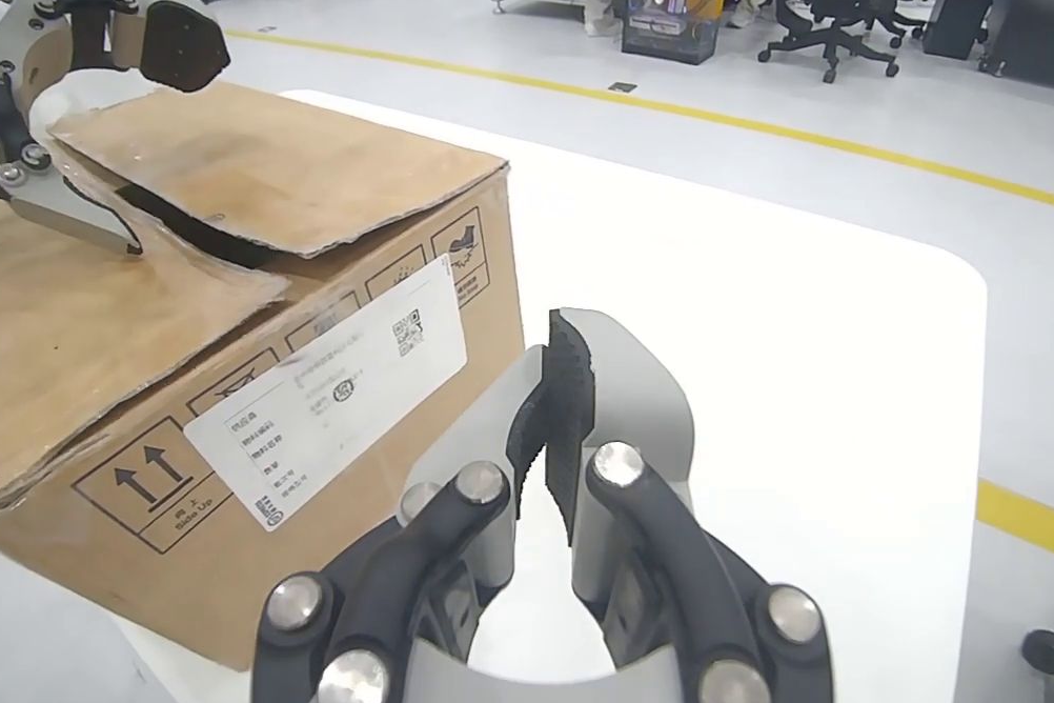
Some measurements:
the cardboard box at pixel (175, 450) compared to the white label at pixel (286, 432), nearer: the cardboard box
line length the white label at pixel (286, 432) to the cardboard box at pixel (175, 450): 42 millimetres
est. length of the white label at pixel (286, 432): 127 millimetres
